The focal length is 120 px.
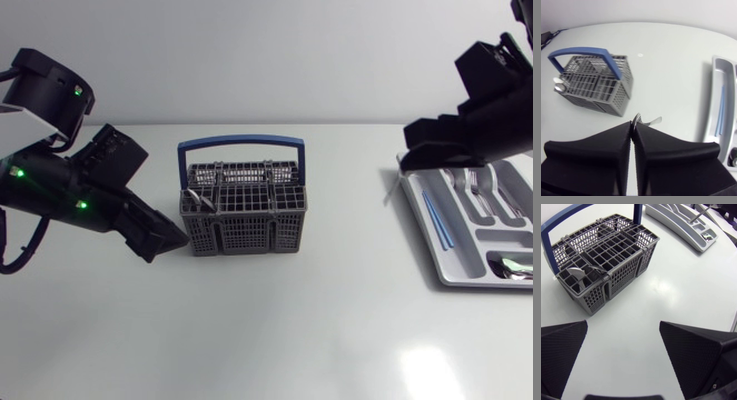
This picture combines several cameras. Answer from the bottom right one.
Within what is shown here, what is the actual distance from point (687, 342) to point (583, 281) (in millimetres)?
173

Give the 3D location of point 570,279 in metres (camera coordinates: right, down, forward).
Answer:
(-0.111, -0.035, 0.176)

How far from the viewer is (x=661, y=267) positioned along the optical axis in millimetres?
372

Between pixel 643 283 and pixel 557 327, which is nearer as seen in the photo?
pixel 557 327

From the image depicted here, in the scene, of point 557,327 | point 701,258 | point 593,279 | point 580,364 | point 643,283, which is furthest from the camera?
point 701,258

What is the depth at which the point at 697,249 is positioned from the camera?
0.439 metres

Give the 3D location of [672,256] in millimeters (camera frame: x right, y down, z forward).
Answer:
(121, -156, 402)

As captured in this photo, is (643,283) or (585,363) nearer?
(585,363)

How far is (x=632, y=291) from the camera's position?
32.1 centimetres

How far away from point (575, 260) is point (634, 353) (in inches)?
9.09

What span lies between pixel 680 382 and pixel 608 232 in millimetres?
274

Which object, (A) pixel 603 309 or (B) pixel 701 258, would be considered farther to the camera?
(B) pixel 701 258

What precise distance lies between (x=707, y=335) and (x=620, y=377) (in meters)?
0.246

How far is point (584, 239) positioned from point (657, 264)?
0.777 ft

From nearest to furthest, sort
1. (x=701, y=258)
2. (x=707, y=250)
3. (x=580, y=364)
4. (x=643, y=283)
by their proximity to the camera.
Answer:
(x=580, y=364) → (x=643, y=283) → (x=701, y=258) → (x=707, y=250)

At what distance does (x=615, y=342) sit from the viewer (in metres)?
0.266

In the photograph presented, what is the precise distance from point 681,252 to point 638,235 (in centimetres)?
24.6

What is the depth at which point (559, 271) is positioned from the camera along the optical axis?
17.3cm

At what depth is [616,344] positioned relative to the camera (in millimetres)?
264

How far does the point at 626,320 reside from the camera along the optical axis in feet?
0.949

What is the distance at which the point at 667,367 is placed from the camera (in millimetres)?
264

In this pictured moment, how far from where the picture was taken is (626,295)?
0.314 metres

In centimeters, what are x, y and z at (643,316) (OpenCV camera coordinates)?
(1.2, 3.5, 30.1)
